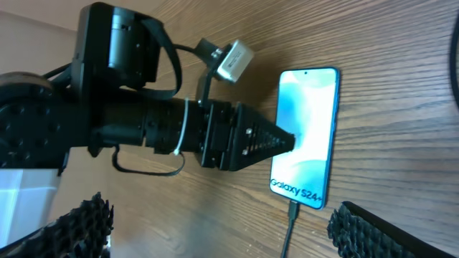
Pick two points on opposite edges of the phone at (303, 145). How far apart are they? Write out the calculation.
Real span ≈ 15.6 cm
Opposite edges: (299, 201), (310, 68)
Span in the image = √((310 − 299)² + (201 − 68)²) = 133 px
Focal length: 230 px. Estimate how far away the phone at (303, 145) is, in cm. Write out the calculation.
Distance from the camera = focal length × real span ÷ span in the image = 230 × 15.6 ÷ 133 = 27.0 cm
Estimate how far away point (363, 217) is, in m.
0.08
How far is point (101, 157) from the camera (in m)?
0.86
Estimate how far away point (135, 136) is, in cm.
20.8
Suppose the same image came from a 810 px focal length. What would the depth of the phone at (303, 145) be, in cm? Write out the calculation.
Distance from the camera = focal length × real span ÷ span in the image = 810 × 15.6 ÷ 133 = 95.0 cm
